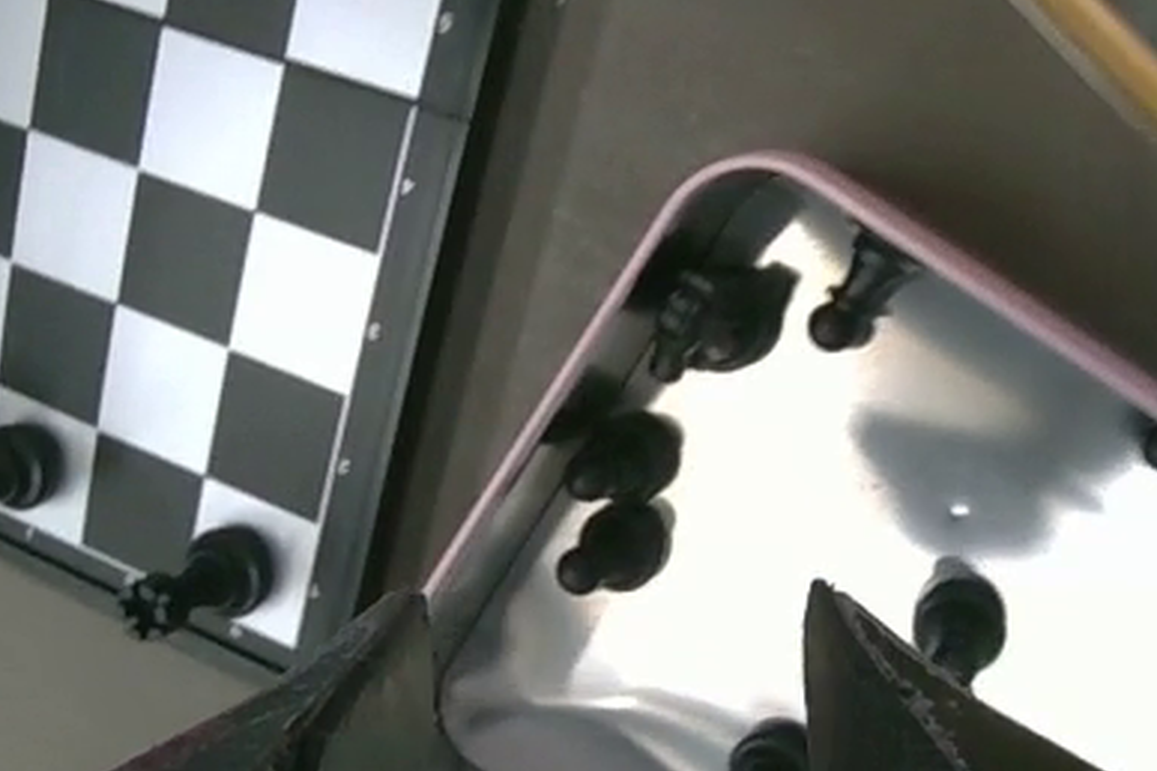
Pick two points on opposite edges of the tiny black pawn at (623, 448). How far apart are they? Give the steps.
True size ≈ 2.0 cm
Edges: (623, 416), (623, 497)
Size in pixels = 497 − 416 = 81 px
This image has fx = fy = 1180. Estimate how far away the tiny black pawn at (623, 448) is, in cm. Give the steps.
Distance = focal length × true size ÷ size in pixels = 1180 × 2.0 ÷ 81 = 29.1 cm
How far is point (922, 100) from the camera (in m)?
0.251
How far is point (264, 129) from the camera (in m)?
0.278
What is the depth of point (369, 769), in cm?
11.0
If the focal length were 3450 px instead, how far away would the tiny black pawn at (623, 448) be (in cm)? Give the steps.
Distance = focal length × true size ÷ size in pixels = 3450 × 2.0 ÷ 81 = 85.2 cm
